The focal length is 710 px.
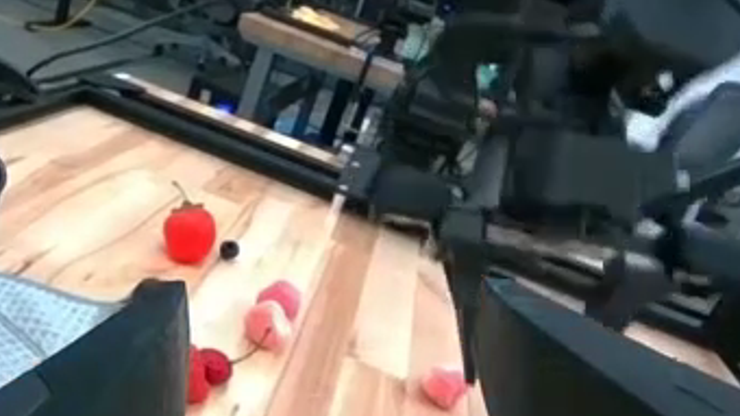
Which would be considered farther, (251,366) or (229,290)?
(229,290)

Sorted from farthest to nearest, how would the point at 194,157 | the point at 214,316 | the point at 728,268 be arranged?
the point at 194,157 → the point at 214,316 → the point at 728,268

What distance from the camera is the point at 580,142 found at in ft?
1.10

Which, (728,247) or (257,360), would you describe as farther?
(257,360)

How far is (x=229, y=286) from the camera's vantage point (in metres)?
0.51

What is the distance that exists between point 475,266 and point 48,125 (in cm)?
48.0

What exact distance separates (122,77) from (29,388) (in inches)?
33.74

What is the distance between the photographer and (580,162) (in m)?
0.34

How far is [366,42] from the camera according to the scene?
2242 millimetres

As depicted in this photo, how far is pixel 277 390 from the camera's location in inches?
16.54

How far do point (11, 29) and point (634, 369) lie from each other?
430.4 cm

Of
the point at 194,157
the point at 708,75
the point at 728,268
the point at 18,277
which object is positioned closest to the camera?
the point at 708,75

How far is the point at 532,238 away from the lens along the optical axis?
0.36 m

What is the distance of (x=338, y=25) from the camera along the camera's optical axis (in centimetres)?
237.8

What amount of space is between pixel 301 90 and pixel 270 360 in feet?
8.54

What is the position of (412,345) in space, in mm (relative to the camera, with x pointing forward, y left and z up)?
(541, -29, -102)

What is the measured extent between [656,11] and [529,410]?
0.888ft

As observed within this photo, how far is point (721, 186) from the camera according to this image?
29.12 inches

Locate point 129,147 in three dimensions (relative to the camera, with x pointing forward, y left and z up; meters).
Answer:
(0.694, 0.246, 0.062)

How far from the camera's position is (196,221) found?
0.52 meters

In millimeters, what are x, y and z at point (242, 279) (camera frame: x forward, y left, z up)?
(529, 98, -54)

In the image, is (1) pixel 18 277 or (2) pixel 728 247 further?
(1) pixel 18 277

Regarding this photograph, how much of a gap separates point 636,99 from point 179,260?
1.065 ft
